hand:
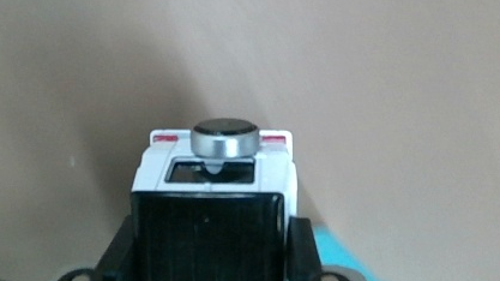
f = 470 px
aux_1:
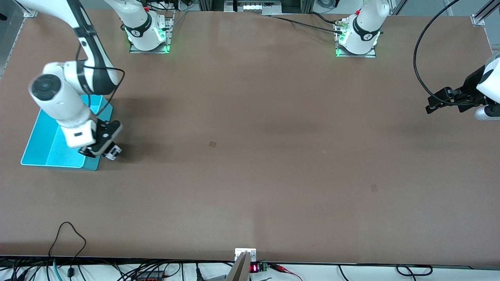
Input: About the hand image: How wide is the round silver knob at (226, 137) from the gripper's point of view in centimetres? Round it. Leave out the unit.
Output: 2
